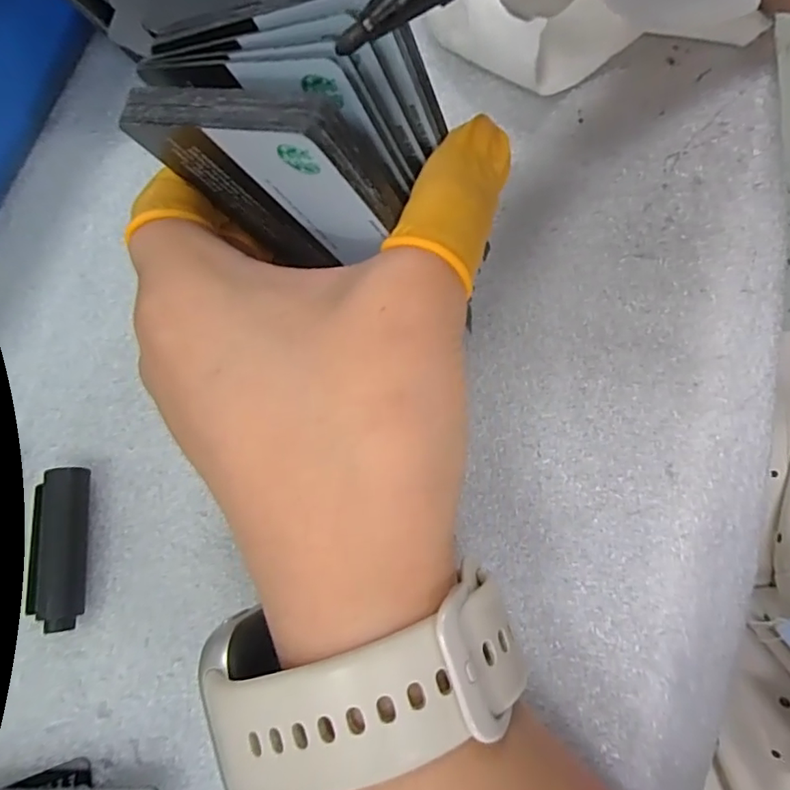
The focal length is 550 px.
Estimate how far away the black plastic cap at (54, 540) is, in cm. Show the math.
Opposite edges: (61, 467), (52, 633)
True span ≈ 4.8 cm
Span in pixels = √((61 - 52)² + (633 - 467)²) = 166 px
Depth = focal length · true span / span in pixels = 550 · 4.8 / 166 = 15.9 cm
